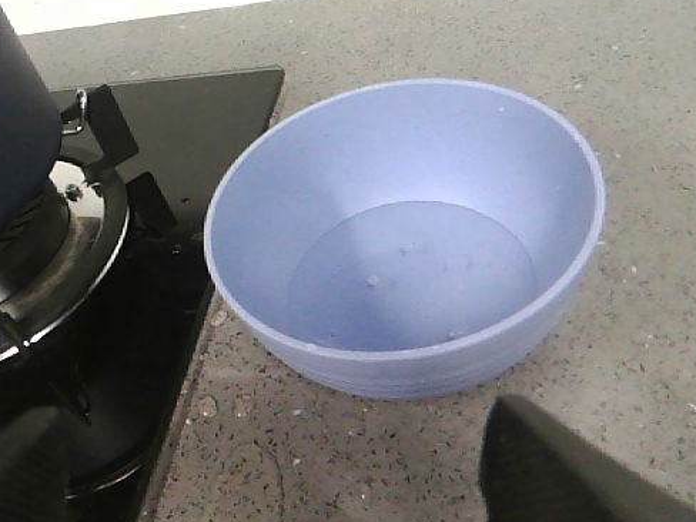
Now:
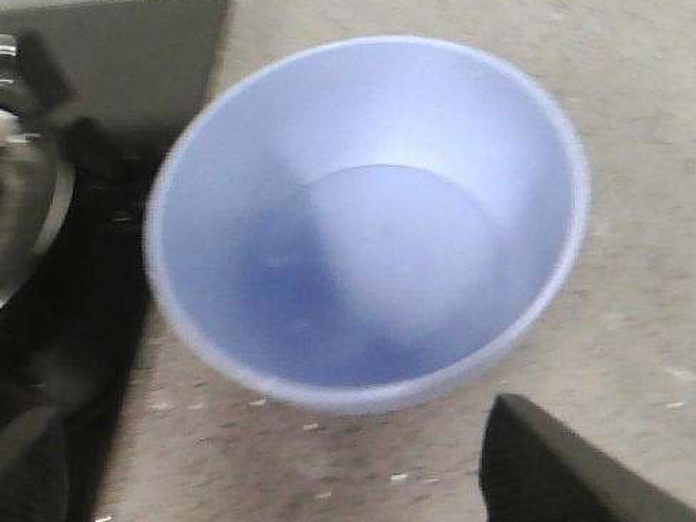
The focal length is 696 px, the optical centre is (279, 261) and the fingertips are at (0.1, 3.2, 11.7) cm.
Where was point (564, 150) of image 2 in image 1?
[585, 160]
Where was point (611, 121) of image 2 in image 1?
[633, 170]
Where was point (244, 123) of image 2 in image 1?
[289, 154]
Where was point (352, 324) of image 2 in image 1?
[388, 323]
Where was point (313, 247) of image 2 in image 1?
[351, 267]
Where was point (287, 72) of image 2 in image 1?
[329, 110]
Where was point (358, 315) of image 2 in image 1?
[393, 317]
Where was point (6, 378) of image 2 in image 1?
[65, 404]
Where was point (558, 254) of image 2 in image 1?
[579, 249]
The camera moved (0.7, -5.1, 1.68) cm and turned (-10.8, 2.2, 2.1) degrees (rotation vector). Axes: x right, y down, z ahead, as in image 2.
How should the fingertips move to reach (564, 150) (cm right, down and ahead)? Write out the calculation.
Same point in image 1: (585, 160)
Lens distortion: small
With the camera's turn undone = (585, 160) rotated by (10.8, -2.2, -2.1) degrees = (561, 12)
Disparity in y = 12 − 150 = -138 px
Pixels from centre = 12 − 261 = -249 px
Depth = (focal length × move down − pixels from centre × move ahead) ÷ disparity = (696 × (-5.1) − (-249) × 1.68) ÷ (-138) = (-3549.6 − (-418.32)) ÷ (-138) = -3131.28 ÷ (-138) = 22.7 cm
Right of the camera = (x − centre x) × depth ÷ focal length = (564 − 279) × 22.7 ÷ 696 = 9.3 cm
Down from the camera = (y − centre y) × depth ÷ focal length = (150 − 261) × 22.7 ÷ 696 = -3.6 cm
Offset = (right, down, depth) − fingertips = (9.3, -3.6, 22.7) − (0.1, 3.2, 11.7) = (9.2, -6.8, 11.0) cm
Between the fingers? no
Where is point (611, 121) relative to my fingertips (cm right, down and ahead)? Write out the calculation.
Same point in image 1: (633, 170)
Lens distortion: small
With the camera's turn undone = (633, 170) rotated by (10.8, -2.2, -2.1) degrees = (609, 22)
Disparity in y = 22 − 121 = -99 px
Pixels from centre = 22 − 261 = -239 px
Depth = (focal length × move down − pixels from centre × move ahead) ÷ disparity = (696 × (-5.1) − (-239) × 1.68) ÷ (-99) = (-3549.6 − (-401.52)) ÷ (-99) = -3148.08 ÷ (-99) = 31.8 cm
Right of the camera ≈ 15.0 cm
Down from the camera ≈ -6.3 cm
Offset = (right, down, depth) − fingertips = (15.0, -6.3, 31.8) − (0.1, 3.2, 11.7) = (14.9, -9.5, 20.1) cm
Between the fingers? no
